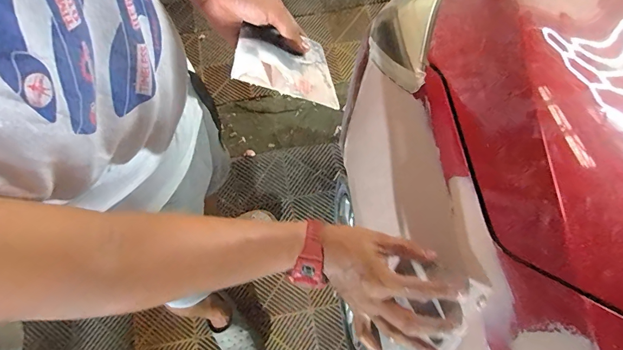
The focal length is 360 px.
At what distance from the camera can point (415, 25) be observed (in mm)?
609

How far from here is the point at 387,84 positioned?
0.641m

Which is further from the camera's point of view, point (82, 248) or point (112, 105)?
point (112, 105)

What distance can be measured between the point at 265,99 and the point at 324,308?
89.6 centimetres

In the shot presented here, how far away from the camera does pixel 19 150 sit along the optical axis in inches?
9.71

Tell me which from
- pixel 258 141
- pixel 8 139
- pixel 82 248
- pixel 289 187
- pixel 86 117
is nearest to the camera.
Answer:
pixel 8 139

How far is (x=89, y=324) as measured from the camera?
4.196 ft

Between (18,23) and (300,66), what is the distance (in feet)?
0.969

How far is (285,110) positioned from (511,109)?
123.3 cm

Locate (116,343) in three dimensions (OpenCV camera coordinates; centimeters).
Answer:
(-67.4, 58.1, 125.8)

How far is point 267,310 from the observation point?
126.2 centimetres

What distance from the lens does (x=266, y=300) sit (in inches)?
50.08

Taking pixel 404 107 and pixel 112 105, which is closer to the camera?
pixel 112 105

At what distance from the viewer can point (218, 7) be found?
0.427 m

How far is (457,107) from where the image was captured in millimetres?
497

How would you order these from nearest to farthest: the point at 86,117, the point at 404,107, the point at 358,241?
1. the point at 86,117
2. the point at 358,241
3. the point at 404,107

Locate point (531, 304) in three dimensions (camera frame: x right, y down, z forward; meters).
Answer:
(0.208, 0.122, 0.345)

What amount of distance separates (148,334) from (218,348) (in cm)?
25.8

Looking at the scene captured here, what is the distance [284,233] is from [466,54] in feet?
1.201

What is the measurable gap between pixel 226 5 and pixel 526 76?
1.218ft

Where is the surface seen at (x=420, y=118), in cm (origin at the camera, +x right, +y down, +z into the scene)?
(16.0, -8.3, 53.4)

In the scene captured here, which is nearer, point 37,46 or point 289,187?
point 37,46

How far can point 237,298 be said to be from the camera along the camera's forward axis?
1297mm
